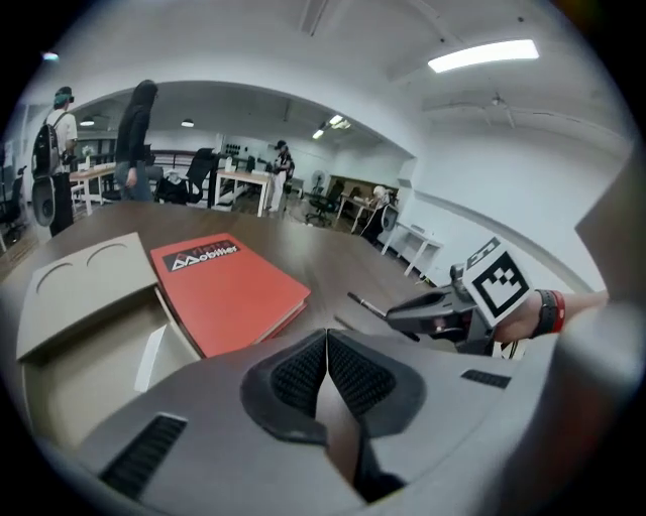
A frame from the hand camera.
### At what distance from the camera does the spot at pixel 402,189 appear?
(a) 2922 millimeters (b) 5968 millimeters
a

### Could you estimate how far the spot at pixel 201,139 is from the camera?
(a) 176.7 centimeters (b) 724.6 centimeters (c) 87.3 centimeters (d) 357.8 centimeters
d

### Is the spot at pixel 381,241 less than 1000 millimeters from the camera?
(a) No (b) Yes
a

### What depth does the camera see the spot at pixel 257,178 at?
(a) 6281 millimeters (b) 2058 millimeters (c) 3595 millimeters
b

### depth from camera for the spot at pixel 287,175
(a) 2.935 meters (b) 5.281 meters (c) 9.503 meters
a

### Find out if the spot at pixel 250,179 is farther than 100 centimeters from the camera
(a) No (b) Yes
b

